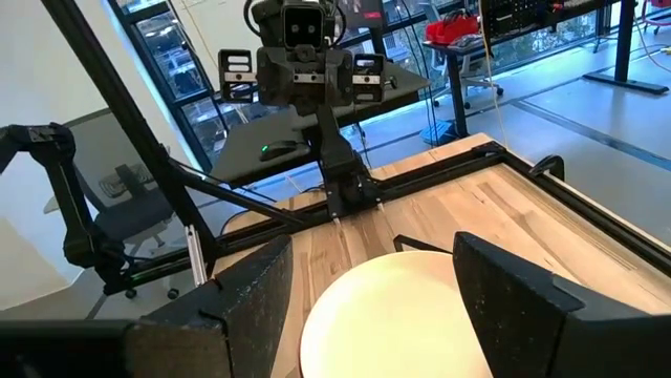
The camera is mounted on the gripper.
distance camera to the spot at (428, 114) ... 348 cm
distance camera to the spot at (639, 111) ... 253 cm
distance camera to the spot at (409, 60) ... 358 cm
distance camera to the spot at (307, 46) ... 38 cm
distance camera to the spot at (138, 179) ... 229 cm
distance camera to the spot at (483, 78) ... 332 cm
